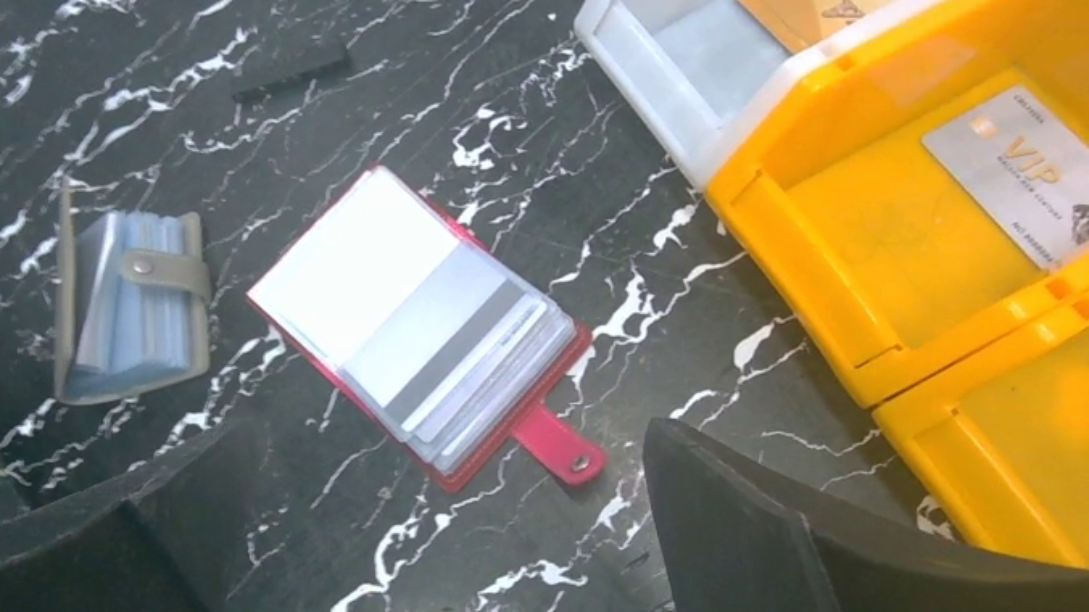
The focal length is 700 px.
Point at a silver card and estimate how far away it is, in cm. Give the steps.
Location: (1039, 176)
Endpoints: (990, 216), (1075, 135)
Size in the image = sqrt((1075 - 990)^2 + (216 - 135)^2) = 117 px
Physical size ≈ 5.5 cm
Distance = focal length * physical size / size in the image = 700 * 5.5 / 117 = 32.9 cm
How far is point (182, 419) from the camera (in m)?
0.382
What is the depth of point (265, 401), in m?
0.374
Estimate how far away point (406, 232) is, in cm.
35.8
